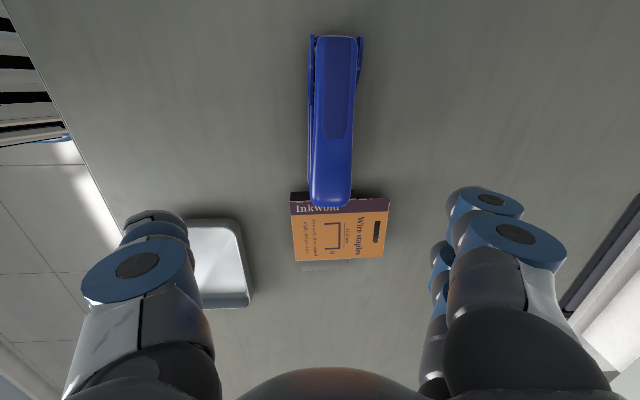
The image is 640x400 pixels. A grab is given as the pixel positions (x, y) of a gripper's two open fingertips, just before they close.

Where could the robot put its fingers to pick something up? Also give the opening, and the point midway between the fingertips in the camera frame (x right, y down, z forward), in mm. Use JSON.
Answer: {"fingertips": [[298, 122], [363, 125]], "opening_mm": 50, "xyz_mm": [9, -58, 176]}

